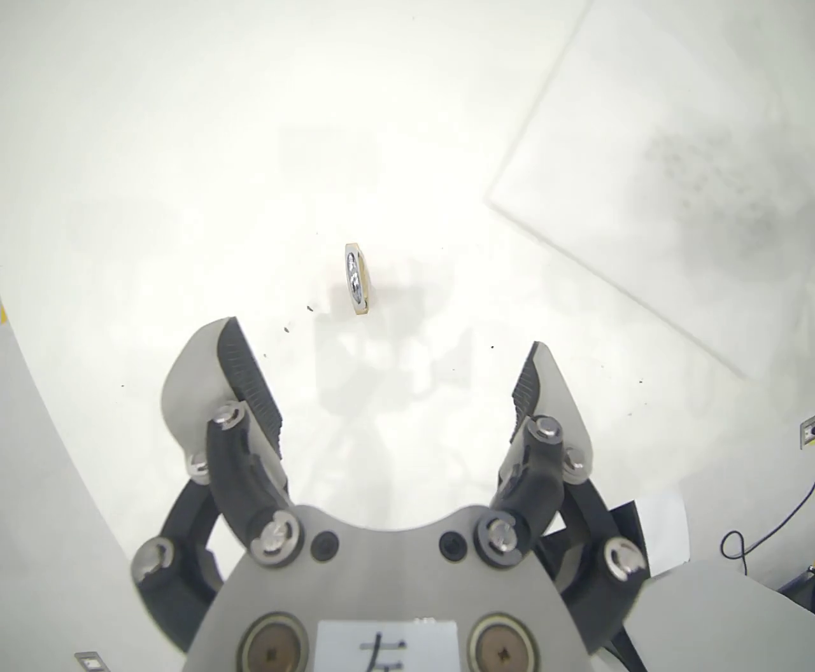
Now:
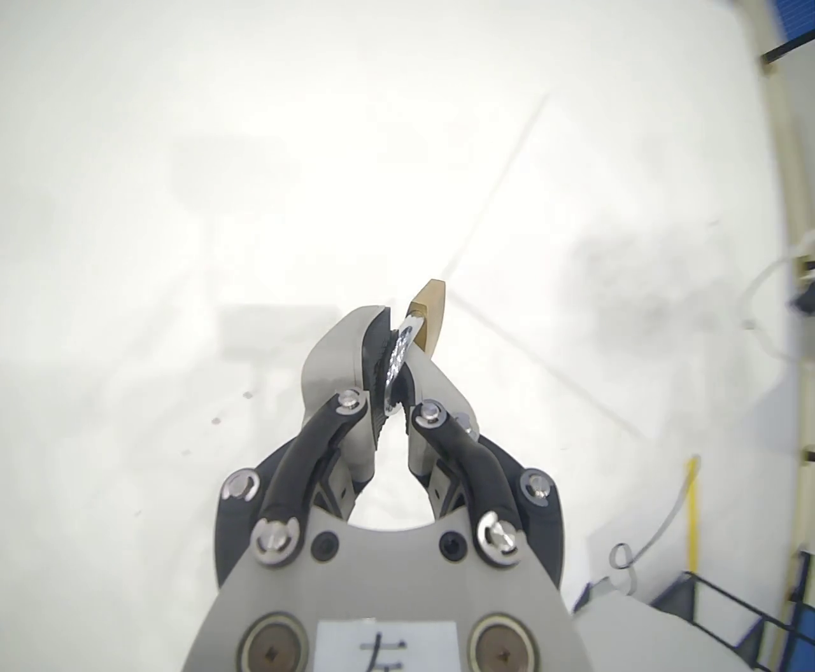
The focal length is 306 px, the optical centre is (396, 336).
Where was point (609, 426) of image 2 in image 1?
[699, 359]
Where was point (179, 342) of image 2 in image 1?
[253, 268]
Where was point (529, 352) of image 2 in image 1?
[591, 270]
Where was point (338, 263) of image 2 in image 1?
[378, 188]
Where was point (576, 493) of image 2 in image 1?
[658, 433]
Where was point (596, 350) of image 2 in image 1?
[681, 268]
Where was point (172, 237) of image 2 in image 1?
[241, 180]
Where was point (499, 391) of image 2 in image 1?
[555, 312]
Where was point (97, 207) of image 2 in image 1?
[185, 163]
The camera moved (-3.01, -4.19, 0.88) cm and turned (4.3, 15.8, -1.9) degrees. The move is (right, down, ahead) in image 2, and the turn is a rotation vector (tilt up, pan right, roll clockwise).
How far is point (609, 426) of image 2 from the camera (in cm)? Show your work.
In image 1: (699, 359)
Lens distortion: too large to triangulate
Depth ≈ 29.8 cm
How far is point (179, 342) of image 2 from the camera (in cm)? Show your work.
In image 1: (253, 268)
Lens distortion: small
With the camera's turn undone = (253, 268) rotated by (-4.3, -15.8, 1.9) degrees = (138, 274)
Shift in y = 274 − 342 = -68 px
Pixels from centre = 274 − 336 = -62 px
Depth = (focal length × move down − pixels from centre × move ahead) ÷ shift = (306 × (-4.19) − (-62) × 0.88) ÷ (-68) = (-1282.14 − (-54.56)) ÷ (-68) = -1227.58 ÷ (-68) = 18.1 cm
